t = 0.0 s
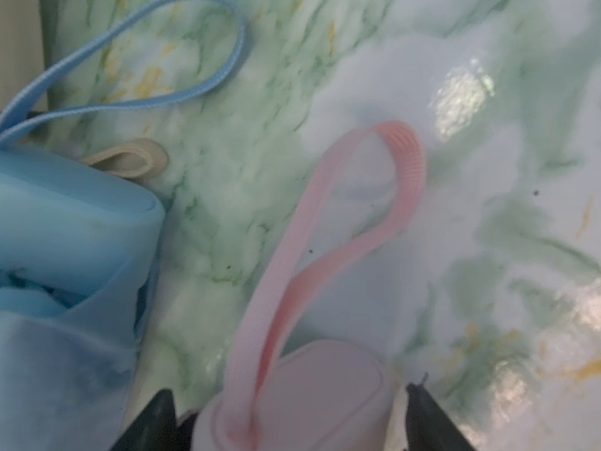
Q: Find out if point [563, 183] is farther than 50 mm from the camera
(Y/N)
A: Y
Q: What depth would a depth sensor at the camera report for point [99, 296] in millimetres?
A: ~92 mm
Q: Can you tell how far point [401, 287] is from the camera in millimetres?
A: ~105 mm
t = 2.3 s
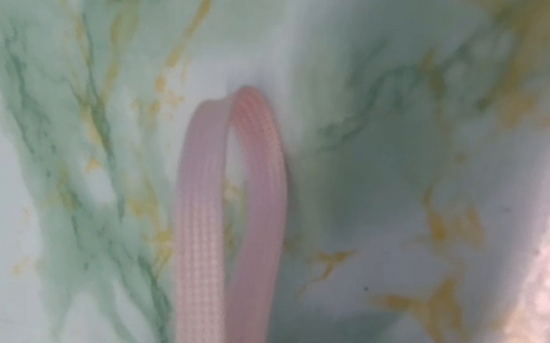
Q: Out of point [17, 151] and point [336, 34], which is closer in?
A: point [336, 34]
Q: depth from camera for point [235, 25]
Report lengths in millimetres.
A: ~80 mm
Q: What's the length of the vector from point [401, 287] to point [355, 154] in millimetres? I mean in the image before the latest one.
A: ~36 mm
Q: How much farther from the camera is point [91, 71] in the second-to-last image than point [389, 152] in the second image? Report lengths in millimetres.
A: 34 mm
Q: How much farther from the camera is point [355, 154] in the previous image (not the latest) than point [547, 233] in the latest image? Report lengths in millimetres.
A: 24 mm
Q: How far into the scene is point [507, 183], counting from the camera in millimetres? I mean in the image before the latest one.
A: ~95 mm
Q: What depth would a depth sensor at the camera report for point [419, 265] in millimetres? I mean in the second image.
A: ~85 mm
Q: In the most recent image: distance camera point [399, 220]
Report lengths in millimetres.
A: ~83 mm
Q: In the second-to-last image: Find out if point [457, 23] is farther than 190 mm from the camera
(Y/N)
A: N
